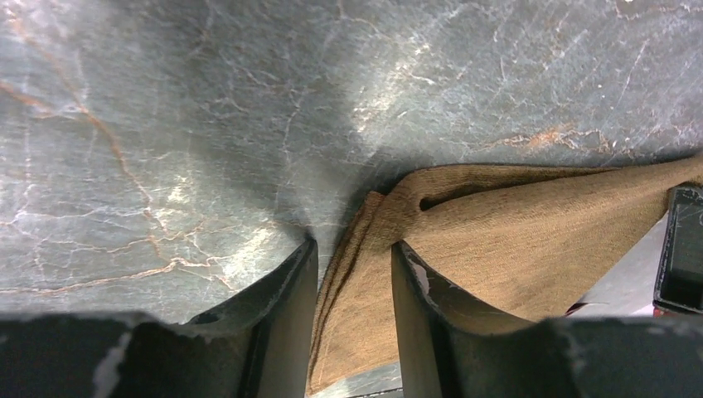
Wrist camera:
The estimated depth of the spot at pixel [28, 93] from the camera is 2.9 inches.
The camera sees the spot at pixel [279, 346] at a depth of 2.9 inches.
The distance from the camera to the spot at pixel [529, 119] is 5.3 inches.
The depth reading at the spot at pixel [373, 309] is 8.2 inches.
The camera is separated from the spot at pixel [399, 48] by 3.7 inches.
